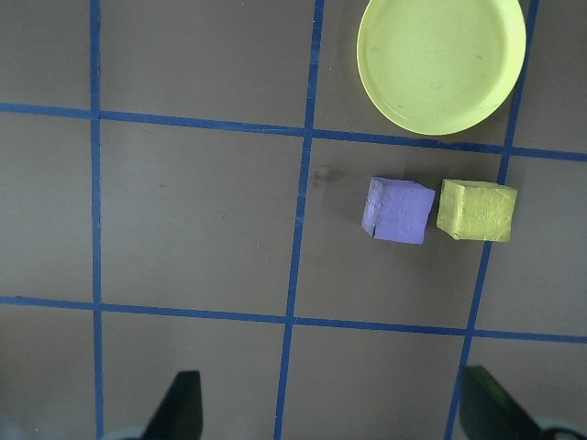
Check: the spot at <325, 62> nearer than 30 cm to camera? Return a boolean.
false

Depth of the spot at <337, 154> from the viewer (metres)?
0.501 m

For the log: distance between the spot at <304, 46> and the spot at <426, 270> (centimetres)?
30.9 cm

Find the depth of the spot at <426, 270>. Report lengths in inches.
21.2 in

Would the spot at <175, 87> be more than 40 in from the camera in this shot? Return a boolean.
false

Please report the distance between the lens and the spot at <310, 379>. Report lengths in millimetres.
573 mm

